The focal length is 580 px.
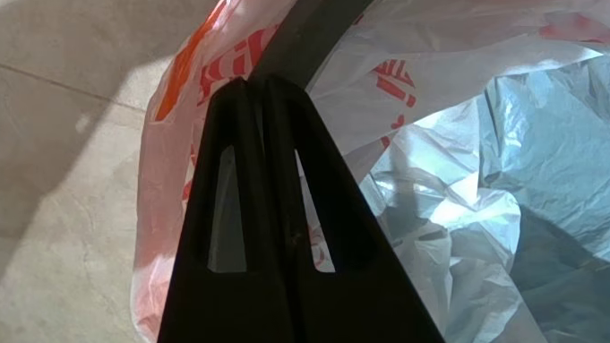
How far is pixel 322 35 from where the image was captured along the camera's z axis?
119 mm

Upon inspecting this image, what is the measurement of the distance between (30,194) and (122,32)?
0.620 ft

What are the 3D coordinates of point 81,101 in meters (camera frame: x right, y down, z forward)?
(-0.189, -0.058, 0.460)

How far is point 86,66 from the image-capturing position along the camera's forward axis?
44.7 cm

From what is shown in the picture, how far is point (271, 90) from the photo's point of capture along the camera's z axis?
0.114 m

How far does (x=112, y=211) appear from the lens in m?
0.501

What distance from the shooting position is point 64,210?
50.8 cm

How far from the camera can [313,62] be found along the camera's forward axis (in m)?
0.123

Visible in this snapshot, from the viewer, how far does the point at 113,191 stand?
0.492 meters

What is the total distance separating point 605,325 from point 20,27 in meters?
0.434

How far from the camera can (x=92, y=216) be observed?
1.662 ft

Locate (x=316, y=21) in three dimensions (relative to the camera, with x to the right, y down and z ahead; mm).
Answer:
(2, -30, 117)

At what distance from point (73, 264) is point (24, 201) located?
76mm
